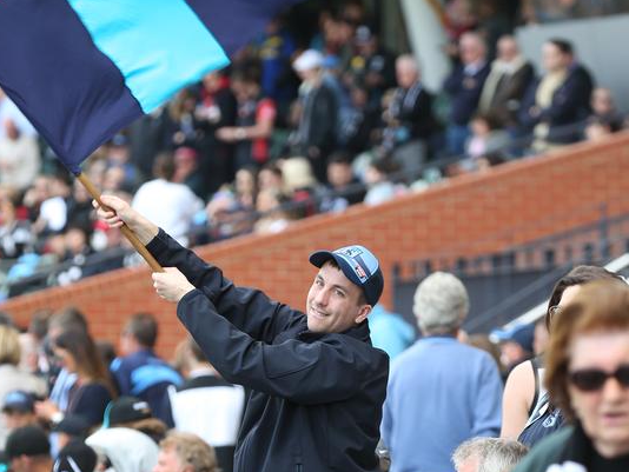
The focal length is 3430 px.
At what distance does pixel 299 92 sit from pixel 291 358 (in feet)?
102

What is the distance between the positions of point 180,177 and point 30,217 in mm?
1808

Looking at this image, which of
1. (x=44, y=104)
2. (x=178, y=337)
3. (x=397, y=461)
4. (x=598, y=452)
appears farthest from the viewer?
(x=178, y=337)

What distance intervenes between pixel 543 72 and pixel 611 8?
1.47m

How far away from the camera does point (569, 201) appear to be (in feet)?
113

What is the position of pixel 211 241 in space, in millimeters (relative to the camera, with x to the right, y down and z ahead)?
(-1060, 61, 35244)

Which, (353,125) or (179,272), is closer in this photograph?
(179,272)

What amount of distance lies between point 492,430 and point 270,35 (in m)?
31.2

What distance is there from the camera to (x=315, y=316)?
1207cm

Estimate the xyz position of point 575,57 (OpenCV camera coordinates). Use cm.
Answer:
(305, -209, 4005)

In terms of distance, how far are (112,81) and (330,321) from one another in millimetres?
2521

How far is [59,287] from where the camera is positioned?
35172 millimetres

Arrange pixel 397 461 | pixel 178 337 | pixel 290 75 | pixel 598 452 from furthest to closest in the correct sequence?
pixel 290 75 > pixel 178 337 > pixel 397 461 > pixel 598 452

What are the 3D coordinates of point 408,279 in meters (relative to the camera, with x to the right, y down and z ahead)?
(0.90, 0.42, 33.07)

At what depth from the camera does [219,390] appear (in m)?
19.9

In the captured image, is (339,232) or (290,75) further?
(290,75)

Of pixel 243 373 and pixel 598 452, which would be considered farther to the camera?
pixel 243 373

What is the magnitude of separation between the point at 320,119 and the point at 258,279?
482cm

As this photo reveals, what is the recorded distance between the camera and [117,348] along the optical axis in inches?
1344

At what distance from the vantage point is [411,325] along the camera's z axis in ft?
103

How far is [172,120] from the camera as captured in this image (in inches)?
1659

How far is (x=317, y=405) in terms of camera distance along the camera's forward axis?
38.9 ft

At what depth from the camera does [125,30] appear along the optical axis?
14.5m
